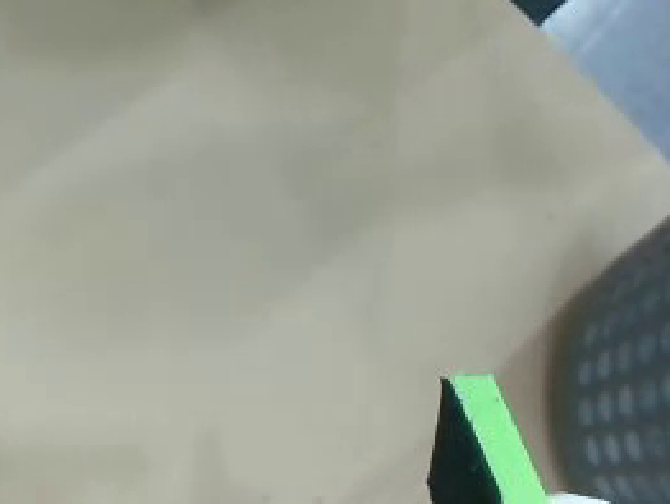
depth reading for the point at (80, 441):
0.415 metres.
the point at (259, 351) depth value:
0.452 metres.
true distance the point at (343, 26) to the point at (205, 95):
0.093 metres.
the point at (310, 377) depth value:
0.457 metres.
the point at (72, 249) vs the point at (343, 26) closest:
The point at (72, 249).
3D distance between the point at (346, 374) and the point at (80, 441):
0.134 metres.
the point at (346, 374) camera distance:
0.462 metres.
